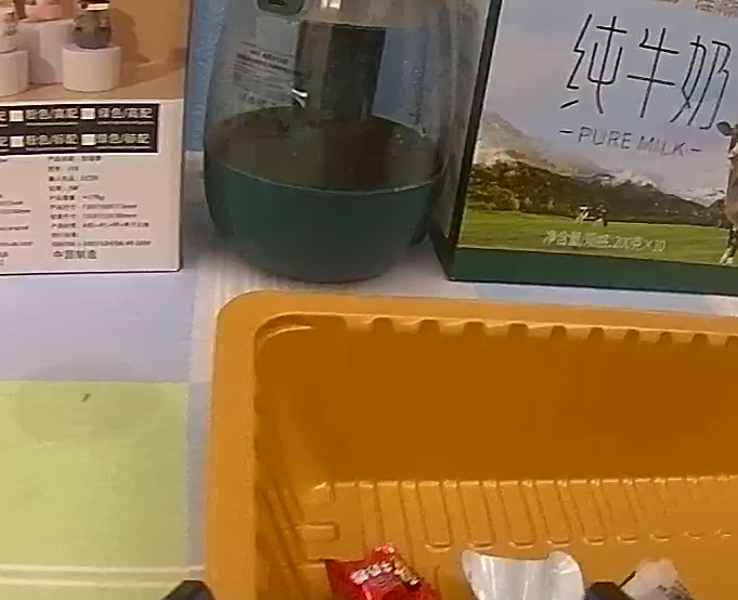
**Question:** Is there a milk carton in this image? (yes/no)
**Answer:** yes

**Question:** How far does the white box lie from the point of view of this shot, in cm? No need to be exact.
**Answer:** approx. 35 cm

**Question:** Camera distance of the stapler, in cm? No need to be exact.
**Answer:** There isn't a stapler in this view.

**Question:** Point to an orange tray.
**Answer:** (561, 409)

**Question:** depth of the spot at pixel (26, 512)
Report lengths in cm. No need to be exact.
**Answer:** approx. 27 cm

